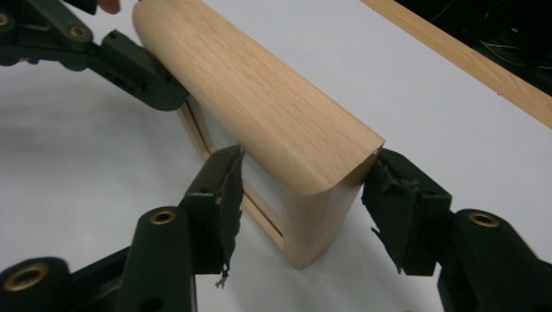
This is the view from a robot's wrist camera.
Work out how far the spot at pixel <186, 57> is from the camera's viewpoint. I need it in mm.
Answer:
98mm
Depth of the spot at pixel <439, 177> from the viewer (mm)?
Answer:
230mm
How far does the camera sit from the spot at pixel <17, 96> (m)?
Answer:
0.245m
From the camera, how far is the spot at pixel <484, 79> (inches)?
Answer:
14.1in
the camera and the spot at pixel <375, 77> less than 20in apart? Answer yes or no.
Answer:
Yes
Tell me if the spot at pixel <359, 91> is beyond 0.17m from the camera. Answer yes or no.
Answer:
Yes
